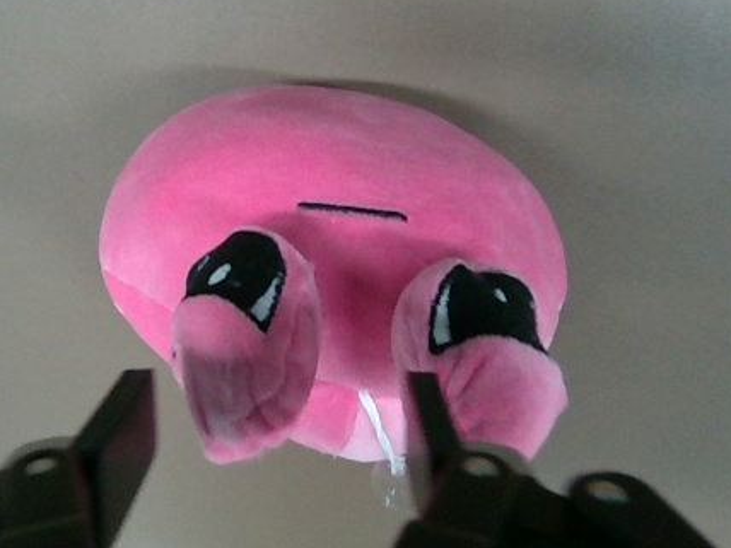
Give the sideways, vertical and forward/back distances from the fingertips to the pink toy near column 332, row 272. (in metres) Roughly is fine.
right by 0.01, up by 0.03 and forward by 0.03
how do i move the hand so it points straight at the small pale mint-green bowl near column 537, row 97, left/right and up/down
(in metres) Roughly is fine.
Not in view.
